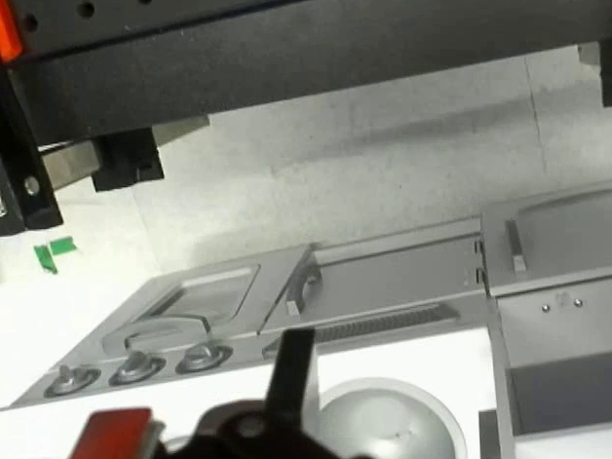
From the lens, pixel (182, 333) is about 78.9 cm away.
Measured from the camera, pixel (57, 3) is 30.5 cm away.
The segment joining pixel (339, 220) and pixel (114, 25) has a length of 79.0 cm.
